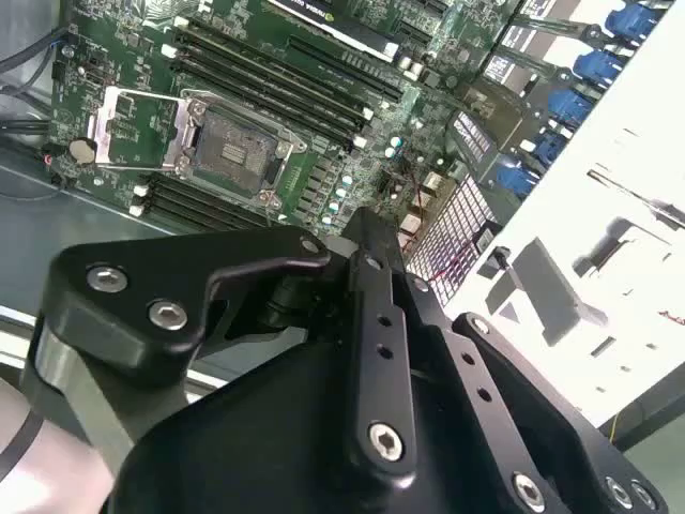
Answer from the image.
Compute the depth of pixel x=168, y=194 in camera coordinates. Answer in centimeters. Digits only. 36.3
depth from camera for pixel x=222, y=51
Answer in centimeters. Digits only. 30.3
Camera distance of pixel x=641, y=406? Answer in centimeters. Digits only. 169.9
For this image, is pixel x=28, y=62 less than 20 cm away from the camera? no
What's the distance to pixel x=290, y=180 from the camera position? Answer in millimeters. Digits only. 356
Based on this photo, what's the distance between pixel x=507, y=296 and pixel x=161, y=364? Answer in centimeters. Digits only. 36.2
